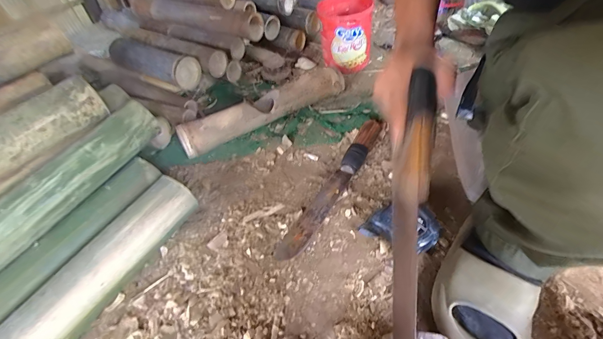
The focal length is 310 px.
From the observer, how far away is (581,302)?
15.90 inches

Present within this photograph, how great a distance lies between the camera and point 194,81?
2.551 ft

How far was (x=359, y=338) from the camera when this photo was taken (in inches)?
15.67

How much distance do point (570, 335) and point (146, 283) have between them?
0.571 metres

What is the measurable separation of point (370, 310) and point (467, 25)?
857mm

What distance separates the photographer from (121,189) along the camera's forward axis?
1.675 feet

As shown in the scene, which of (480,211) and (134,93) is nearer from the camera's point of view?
(480,211)

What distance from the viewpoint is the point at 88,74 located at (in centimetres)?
98.0

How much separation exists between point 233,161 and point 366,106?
0.326 metres

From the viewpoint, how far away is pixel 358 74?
2.775ft

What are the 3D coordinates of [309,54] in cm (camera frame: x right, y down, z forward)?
(2.4, -35.5, 95.4)

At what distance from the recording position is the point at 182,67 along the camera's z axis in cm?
73.1

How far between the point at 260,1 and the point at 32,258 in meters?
0.770

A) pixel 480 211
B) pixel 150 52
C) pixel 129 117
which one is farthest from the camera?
pixel 150 52

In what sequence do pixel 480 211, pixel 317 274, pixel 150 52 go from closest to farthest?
pixel 480 211 < pixel 317 274 < pixel 150 52

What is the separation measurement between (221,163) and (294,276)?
0.954 ft

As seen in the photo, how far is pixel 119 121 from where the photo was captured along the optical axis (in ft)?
1.672

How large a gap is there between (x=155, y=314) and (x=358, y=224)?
329 millimetres

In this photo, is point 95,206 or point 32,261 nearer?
point 32,261

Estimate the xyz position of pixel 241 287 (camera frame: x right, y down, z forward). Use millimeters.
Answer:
(-89, 174, 457)

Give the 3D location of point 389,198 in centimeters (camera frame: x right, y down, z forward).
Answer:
(15.3, 5.1, 54.0)

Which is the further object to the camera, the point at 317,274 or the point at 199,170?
the point at 199,170

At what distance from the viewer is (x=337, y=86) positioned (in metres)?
0.744
